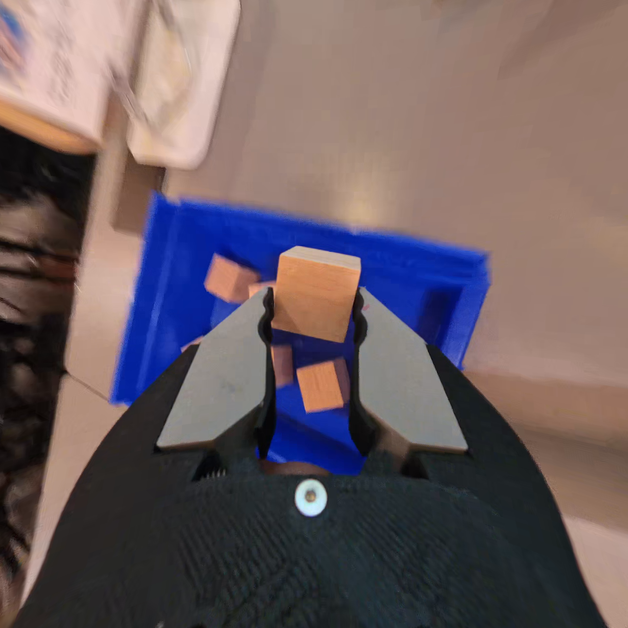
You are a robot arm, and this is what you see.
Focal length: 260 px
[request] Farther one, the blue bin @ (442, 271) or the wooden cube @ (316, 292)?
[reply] the blue bin
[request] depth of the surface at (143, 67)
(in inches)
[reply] 16.3 inches
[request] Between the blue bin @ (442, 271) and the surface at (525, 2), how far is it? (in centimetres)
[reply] 25.0 centimetres
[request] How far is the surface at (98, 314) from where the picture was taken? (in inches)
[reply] 17.8 inches
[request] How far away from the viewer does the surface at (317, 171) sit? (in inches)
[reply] 11.6 inches
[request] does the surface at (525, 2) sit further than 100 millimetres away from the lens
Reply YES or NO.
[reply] YES
